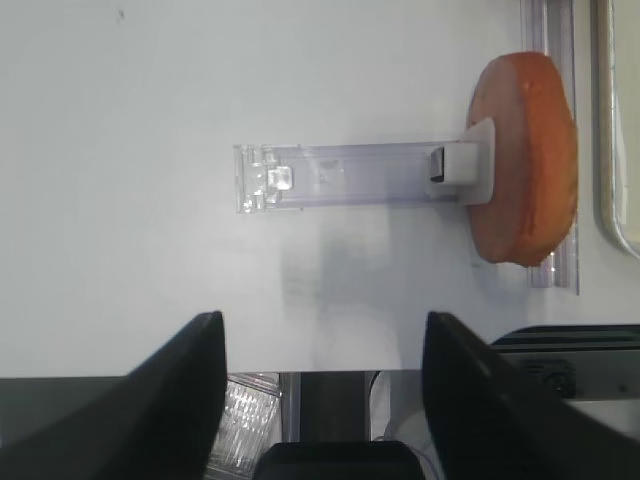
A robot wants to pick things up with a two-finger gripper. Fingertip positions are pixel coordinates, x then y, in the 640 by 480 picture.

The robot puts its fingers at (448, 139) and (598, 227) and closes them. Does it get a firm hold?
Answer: Yes

